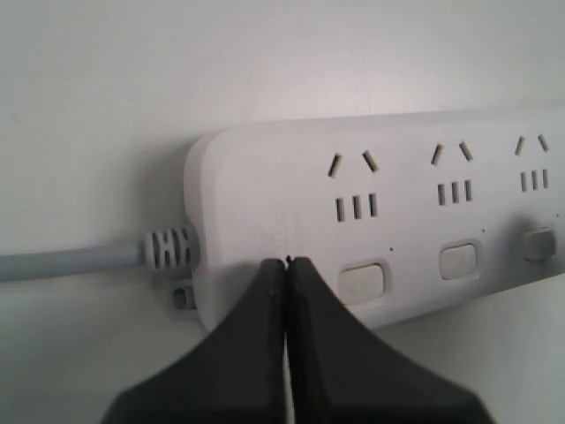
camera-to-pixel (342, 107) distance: 16.9cm
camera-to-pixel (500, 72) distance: 20.2cm
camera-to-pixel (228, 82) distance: 15.0cm
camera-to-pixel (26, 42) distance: 12.6cm
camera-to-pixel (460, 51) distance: 19.2cm
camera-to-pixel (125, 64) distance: 13.7cm
